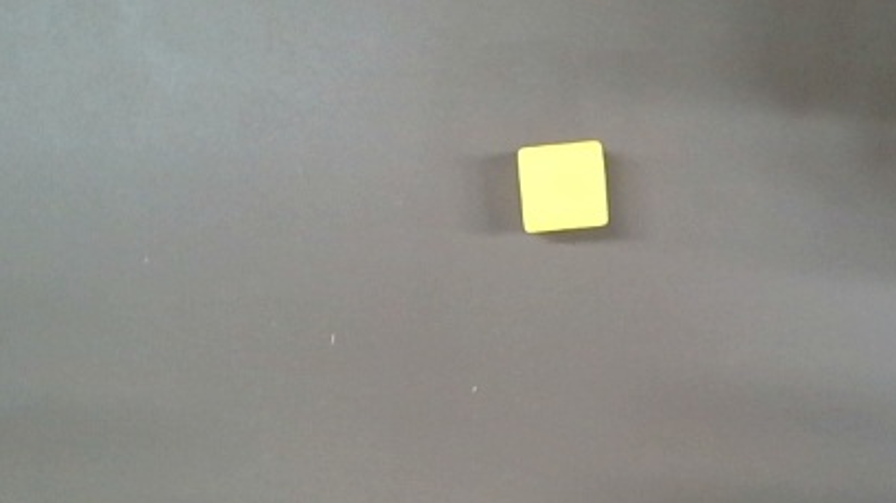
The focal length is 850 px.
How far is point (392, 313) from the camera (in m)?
0.556
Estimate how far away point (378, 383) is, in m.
0.563
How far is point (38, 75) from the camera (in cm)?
53.2
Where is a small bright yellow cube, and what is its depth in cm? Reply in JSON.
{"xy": [558, 176], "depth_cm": 49.3}
